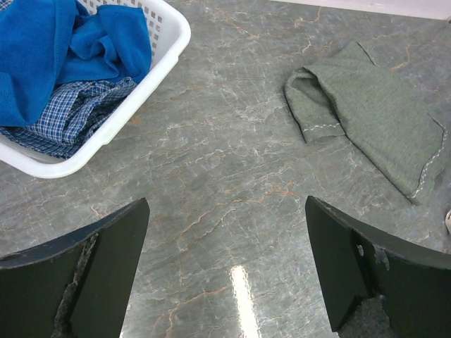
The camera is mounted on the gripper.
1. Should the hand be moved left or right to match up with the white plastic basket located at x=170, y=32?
Left.
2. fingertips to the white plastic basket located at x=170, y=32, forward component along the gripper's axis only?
12 inches.
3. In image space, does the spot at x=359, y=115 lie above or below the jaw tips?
Above.
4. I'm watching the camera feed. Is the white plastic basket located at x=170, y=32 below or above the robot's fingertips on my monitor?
Above.
